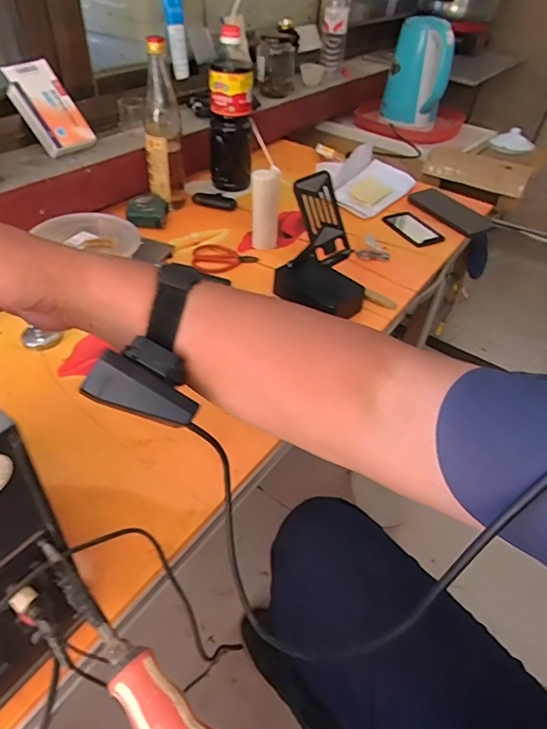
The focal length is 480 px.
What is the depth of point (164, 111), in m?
0.773
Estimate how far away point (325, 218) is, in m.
0.620
